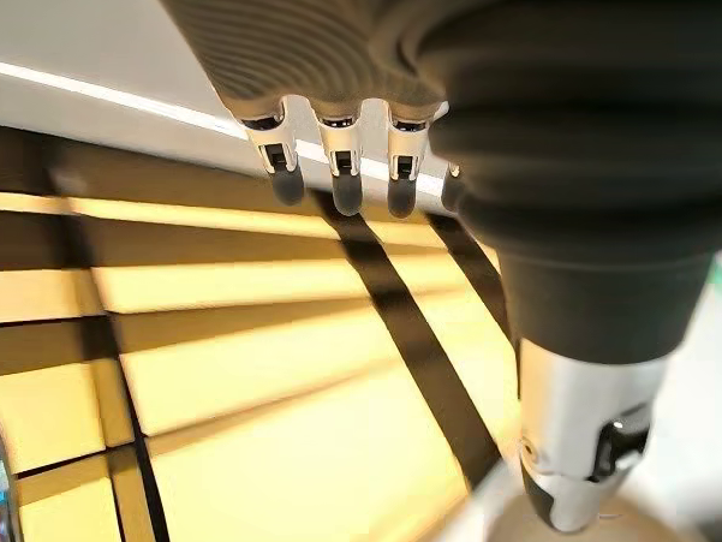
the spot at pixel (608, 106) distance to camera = 4.6 cm
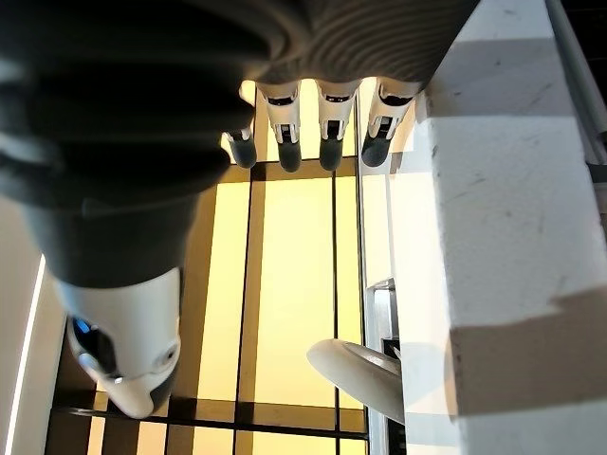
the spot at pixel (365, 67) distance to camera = 8.1 cm
